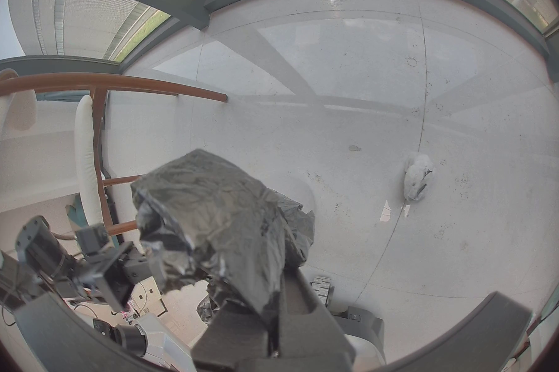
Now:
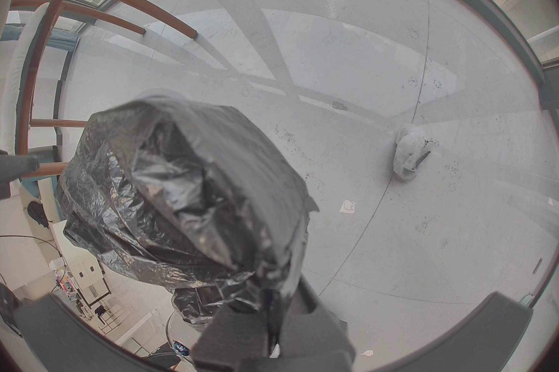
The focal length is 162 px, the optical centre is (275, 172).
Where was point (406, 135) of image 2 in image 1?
[413, 164]
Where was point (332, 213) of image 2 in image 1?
[360, 231]
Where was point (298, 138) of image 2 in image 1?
[325, 177]
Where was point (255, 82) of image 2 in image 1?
[285, 137]
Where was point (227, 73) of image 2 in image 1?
[261, 130]
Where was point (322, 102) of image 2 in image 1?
[340, 147]
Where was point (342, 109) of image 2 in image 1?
[357, 150]
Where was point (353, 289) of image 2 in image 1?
[385, 290]
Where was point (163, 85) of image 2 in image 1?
[208, 140]
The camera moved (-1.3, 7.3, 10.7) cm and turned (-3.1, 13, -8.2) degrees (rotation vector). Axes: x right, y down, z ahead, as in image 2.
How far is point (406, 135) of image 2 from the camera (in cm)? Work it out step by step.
Match in image 1: (413, 164)
Lens distortion: too large to triangulate
Depth by eye ~ 24.6 cm
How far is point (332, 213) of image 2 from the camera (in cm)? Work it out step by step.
Match in image 1: (360, 231)
Lens distortion: too large to triangulate
Depth by eye ~ 34.0 cm
